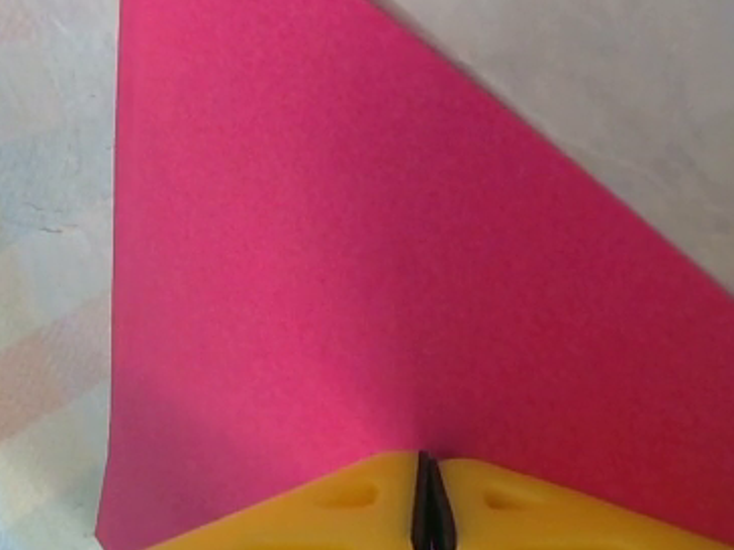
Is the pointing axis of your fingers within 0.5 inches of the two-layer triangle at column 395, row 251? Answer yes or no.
No.
